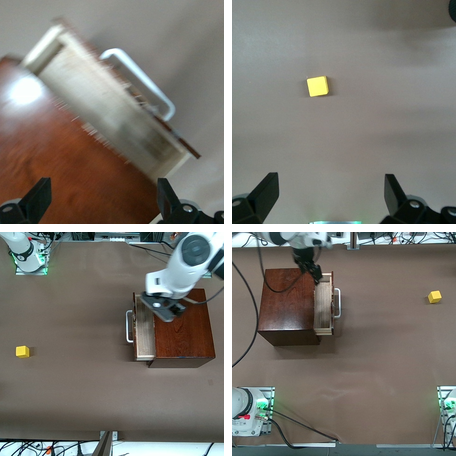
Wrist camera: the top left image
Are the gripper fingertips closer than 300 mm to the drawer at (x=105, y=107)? Yes
